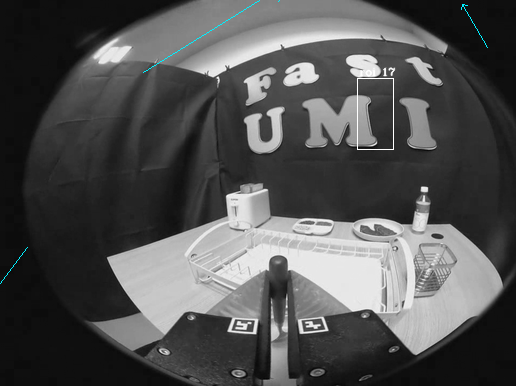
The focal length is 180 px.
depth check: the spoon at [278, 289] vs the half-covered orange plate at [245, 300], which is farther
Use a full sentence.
Given the spoon at [278, 289] and the half-covered orange plate at [245, 300], the farther one from the lens is the spoon.

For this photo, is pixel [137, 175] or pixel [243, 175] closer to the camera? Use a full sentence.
Between pixel [243, 175] and pixel [137, 175], the nearer to the camera turns out to be pixel [137, 175].

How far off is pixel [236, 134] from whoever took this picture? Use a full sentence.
Relative to the camera, pixel [236, 134] sits at a depth of 1.057 metres.

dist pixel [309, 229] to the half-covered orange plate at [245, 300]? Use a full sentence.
Pixel [309, 229] and the half-covered orange plate at [245, 300] are 0.547 metres apart.

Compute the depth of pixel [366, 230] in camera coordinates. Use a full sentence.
Measured from the camera, pixel [366, 230] is 0.508 metres away.

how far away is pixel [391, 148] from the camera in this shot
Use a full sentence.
The distance between the camera and pixel [391, 148] comes out to 0.571 metres.

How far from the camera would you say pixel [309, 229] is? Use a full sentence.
The camera is separated from pixel [309, 229] by 0.601 metres.

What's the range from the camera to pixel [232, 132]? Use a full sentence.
Measured from the camera, pixel [232, 132] is 1.080 metres away.

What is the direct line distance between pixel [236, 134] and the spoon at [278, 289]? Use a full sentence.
As the crow flies, pixel [236, 134] to the spoon at [278, 289] is 1.084 metres.

